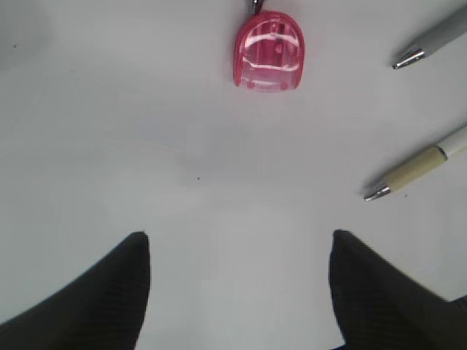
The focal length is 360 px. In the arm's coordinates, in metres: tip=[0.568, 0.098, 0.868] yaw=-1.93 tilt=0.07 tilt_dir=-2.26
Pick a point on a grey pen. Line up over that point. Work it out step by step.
Grey pen: at (453, 27)
Spot straight below the gripper: (226, 149)
Offset right in the image ≈ 0.121 m
Offset up in the image ≈ 0.069 m
Image right, in the arm's axes = (cos(yaw), sin(yaw)) = (cos(-1.93), sin(-1.93)) = (-0.352, -0.936)
Image up, in the arm's axes = (-sin(yaw), cos(yaw)) = (0.936, -0.352)
Move = offset right * image right + offset up * image up = 0.121 * (-0.352, -0.936) + 0.069 * (0.936, -0.352) = (0.022, -0.138) m
New position = tip + move = (0.568, 0.098) + (0.022, -0.138) = (0.590, -0.040) m
Distance to move = sqrt(0.022^2 + (-0.138)^2) = 0.140 m
Lined up before moving (within 0.02 m)? 0.140 >= 0.02, so no
